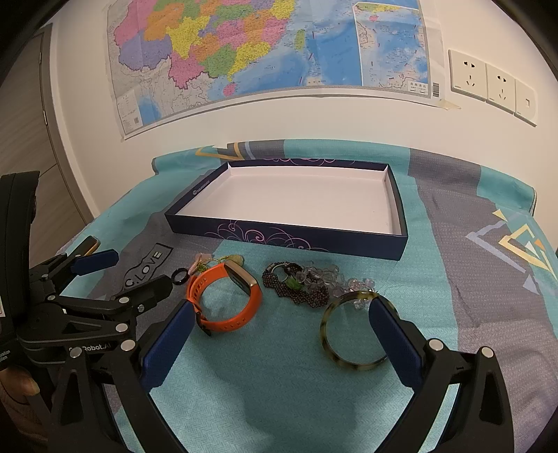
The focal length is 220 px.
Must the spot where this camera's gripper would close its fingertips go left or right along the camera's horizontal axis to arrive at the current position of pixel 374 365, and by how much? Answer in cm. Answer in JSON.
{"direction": "right", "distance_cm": 6.3}

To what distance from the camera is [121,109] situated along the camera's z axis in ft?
1.585

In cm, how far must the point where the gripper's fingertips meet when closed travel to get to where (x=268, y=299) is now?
5.5

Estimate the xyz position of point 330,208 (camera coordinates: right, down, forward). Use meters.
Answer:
(0.065, -0.043, 0.270)

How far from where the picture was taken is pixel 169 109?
447 mm

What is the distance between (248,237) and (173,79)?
0.500m

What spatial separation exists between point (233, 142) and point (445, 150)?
467mm

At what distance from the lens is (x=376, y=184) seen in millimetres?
307

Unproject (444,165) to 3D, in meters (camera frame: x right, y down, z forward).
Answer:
(0.316, -0.146, 0.304)

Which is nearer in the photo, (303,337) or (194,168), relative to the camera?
(303,337)

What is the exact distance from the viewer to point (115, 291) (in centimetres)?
20.3

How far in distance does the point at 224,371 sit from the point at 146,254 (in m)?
0.200

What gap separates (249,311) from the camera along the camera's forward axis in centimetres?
15.9

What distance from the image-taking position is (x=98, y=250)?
0.278m

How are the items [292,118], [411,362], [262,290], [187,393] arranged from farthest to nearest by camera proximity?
[292,118]
[262,290]
[187,393]
[411,362]

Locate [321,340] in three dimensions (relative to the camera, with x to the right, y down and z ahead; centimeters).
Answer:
(2.9, 7.0, 13.7)

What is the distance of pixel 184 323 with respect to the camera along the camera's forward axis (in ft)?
0.308

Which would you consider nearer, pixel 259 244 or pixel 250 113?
pixel 259 244

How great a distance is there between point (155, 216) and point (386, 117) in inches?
18.06

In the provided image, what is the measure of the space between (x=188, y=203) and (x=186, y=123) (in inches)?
12.43

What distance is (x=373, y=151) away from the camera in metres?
0.351

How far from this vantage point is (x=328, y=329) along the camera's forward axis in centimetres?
15.1

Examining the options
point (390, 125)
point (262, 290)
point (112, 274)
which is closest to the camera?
point (262, 290)

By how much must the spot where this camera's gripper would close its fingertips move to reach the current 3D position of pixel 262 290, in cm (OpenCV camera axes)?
(-1.8, 0.8, 6.0)

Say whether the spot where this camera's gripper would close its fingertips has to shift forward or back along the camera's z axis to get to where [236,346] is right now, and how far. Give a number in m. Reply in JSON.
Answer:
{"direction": "forward", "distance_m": 0.020}

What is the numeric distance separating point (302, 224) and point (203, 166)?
376 millimetres

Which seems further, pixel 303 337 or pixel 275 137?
pixel 275 137
